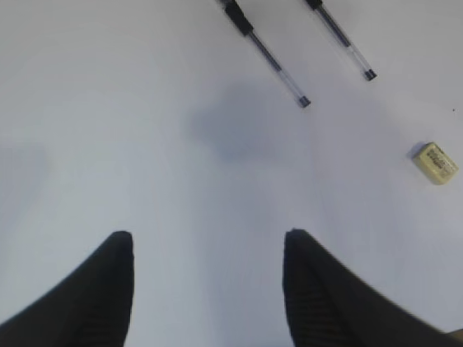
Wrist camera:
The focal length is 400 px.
If you push the yellow eraser sideways from its left side, as seen from the camera, does it move toward the gripper or away from the gripper?
=> away from the gripper
Splitting the image down the middle, would the left piece hold more or less of the yellow eraser than the right piece?
=> less
